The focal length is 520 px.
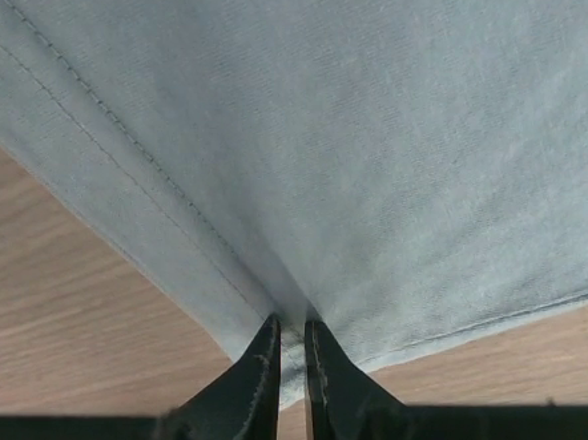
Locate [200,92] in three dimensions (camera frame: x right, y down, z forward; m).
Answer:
(-0.018, -0.024, 0.103)

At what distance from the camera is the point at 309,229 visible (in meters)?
0.125

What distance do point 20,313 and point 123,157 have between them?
7.0 cm

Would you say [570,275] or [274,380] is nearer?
[274,380]

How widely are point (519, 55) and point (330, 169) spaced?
0.138ft

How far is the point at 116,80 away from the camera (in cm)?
10.2

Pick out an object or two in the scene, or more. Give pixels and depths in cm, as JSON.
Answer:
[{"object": "cloth", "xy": [333, 126], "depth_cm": 10.7}]

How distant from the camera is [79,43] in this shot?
0.098 metres

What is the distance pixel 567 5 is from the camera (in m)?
0.090

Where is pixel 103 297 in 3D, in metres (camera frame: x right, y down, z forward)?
(-0.053, 0.022, 0.145)

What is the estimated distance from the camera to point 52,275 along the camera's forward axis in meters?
0.140

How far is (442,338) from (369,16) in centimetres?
9.7

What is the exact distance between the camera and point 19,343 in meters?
0.161

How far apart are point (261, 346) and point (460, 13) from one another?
78 millimetres

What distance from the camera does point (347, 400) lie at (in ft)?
0.276

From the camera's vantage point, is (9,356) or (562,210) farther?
(9,356)

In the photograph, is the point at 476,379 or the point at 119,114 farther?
the point at 476,379

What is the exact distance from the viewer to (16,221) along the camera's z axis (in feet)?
0.418
